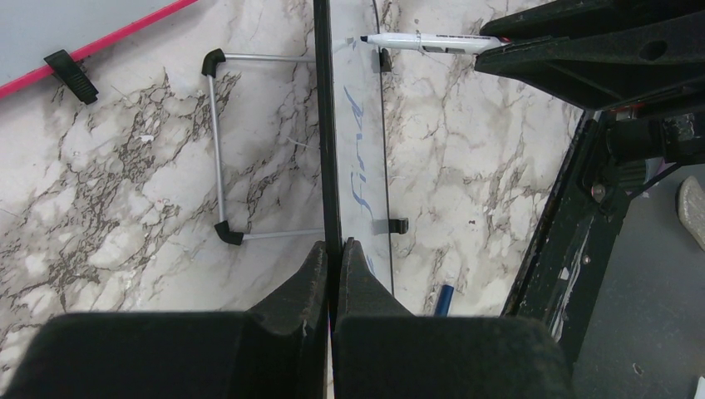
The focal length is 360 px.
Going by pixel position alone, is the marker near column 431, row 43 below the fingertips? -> No.
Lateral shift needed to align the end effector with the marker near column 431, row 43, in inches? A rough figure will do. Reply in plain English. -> Compared with the fingertips, the marker near column 431, row 43 sits off to the side by 2 in right.
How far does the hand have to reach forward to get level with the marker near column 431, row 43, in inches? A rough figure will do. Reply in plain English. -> In the gripper's forward direction, the gap from the tips to the marker near column 431, row 43 measures 4 in.
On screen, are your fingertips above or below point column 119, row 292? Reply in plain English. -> The fingertips appear above point column 119, row 292 in the camera image.
